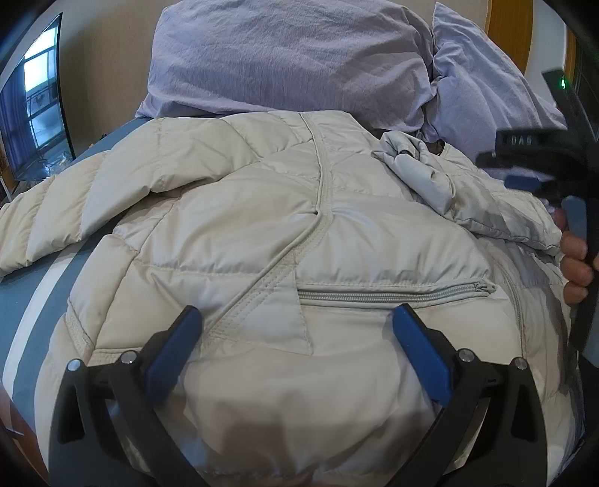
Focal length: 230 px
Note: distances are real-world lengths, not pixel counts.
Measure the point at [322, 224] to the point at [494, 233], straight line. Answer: 174 millimetres.
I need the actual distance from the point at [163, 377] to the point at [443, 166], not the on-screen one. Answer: 406 millimetres.
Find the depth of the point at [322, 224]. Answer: 137 millimetres.
